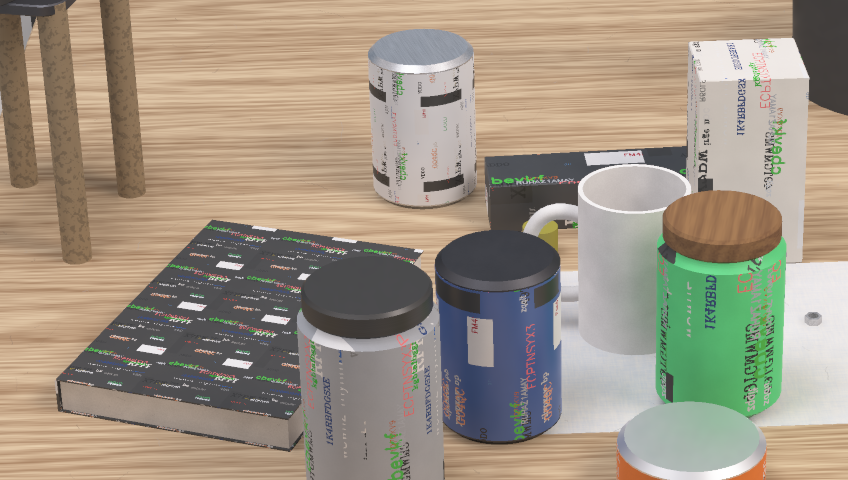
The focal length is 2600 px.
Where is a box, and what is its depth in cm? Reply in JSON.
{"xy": [750, 125], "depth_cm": 169.3}
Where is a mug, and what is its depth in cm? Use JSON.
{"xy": [617, 252], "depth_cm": 160.6}
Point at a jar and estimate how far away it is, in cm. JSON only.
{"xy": [720, 301], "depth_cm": 151.7}
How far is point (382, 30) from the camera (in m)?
2.13
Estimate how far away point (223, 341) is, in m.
1.62
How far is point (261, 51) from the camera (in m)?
2.10
